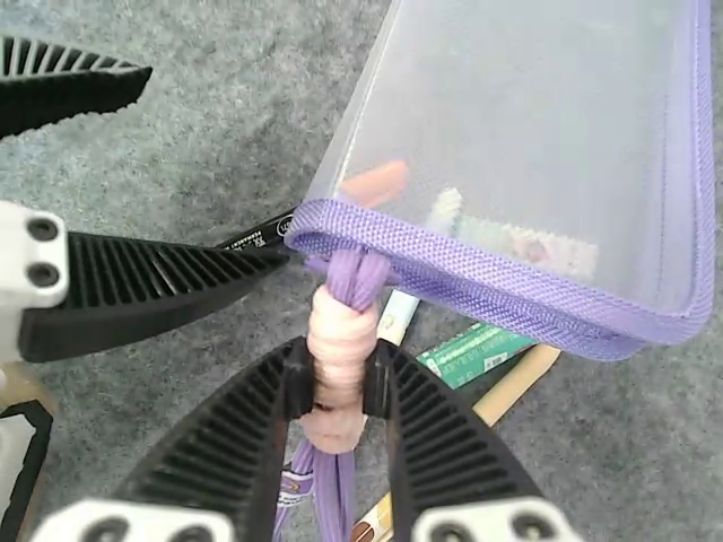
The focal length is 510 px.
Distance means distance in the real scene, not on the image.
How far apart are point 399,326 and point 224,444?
127mm

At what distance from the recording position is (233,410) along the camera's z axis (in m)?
0.101

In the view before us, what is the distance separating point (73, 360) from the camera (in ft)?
0.710

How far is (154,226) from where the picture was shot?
22.1cm

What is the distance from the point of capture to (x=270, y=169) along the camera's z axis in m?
0.226

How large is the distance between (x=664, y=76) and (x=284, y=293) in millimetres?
204

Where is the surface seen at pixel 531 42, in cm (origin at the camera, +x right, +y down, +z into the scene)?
(7.4, -10.7, 23.8)

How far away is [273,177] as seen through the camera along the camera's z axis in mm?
226

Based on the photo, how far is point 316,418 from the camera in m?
0.131

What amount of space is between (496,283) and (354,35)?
147 mm

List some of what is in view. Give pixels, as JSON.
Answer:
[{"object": "purple zip-pull cord", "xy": [340, 322]}]

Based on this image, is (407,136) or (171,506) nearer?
(171,506)

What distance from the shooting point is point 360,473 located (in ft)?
0.720

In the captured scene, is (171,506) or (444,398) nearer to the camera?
(171,506)

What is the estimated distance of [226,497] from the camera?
83 millimetres

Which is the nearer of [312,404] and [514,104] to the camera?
[312,404]

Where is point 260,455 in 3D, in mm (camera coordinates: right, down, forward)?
(-20, 34, 93)

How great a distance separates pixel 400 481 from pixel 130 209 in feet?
0.599
